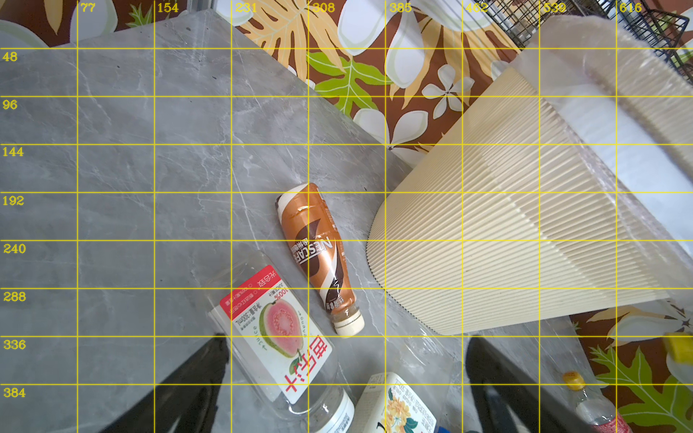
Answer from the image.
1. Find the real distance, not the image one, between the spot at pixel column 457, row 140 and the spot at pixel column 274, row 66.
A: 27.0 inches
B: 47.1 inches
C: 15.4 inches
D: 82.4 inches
C: 15.4 inches
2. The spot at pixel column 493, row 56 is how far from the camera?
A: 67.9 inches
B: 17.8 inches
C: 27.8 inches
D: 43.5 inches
B: 17.8 inches
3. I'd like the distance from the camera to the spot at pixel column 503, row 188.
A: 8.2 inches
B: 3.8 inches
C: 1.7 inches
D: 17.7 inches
A: 8.2 inches
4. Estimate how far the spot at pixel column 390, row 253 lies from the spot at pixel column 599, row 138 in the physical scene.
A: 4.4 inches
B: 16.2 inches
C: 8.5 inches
C: 8.5 inches
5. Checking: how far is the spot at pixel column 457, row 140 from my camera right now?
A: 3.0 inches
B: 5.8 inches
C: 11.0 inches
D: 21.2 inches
C: 11.0 inches
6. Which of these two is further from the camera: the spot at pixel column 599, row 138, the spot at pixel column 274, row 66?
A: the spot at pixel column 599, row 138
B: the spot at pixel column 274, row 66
B: the spot at pixel column 274, row 66
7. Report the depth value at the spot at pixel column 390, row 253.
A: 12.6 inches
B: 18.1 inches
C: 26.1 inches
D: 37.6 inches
A: 12.6 inches
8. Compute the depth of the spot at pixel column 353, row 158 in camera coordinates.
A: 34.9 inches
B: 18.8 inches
B: 18.8 inches
